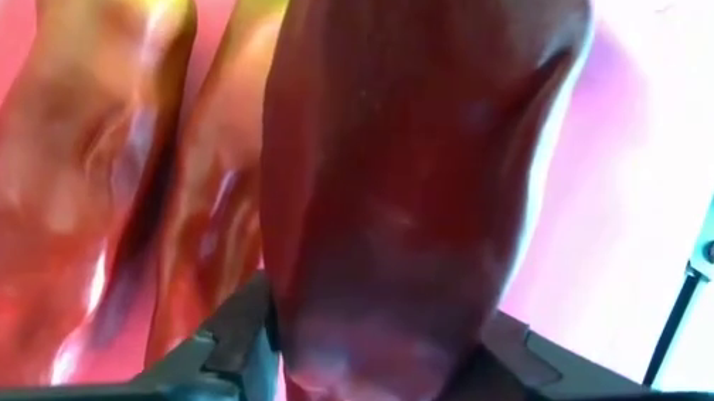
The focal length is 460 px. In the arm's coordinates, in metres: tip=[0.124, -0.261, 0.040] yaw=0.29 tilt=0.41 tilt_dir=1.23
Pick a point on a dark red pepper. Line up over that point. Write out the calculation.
Dark red pepper: at (405, 177)
Spot straight below the gripper: (343, 297)
Error right in the picture ≈ -0.008 m (measured parallel to the ground, though from here the point appears right of the landing spot)
Error up in the picture ≈ 0.025 m
Picture right, in the arm's axes = (cos(yaw), sin(yaw)) = (cos(0.29), sin(0.29)) = (0.958, 0.286)
Picture up, in the arm's axes = (-sin(yaw), cos(yaw)) = (-0.286, 0.958)
Move = error right × picture right + error up × picture up = -0.008 × (0.958, 0.286) + 0.025 × (-0.286, 0.958) = (-0.015, 0.022) m
Target = tip + move = (0.124, -0.261) + (-0.015, 0.022) = (0.109, -0.239) m
Distance to move = √((-0.015)² + 0.022²) = 0.027 m
Already lined up (within 0.02 m)? 0.027 ≥ 0.02, so no
